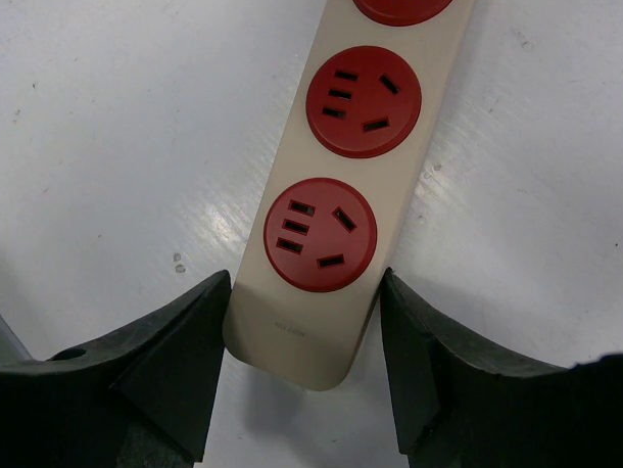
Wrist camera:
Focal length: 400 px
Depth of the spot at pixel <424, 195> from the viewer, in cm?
Roughly 14.9 centimeters.

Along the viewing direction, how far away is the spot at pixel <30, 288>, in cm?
Roughly 18.8 centimeters.

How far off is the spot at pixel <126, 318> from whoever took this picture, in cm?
Roughly 17.5 centimeters.

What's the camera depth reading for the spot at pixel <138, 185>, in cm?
Roughly 17.8 centimeters.

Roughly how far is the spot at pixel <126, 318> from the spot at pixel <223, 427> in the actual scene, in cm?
Roughly 6.3 centimeters.

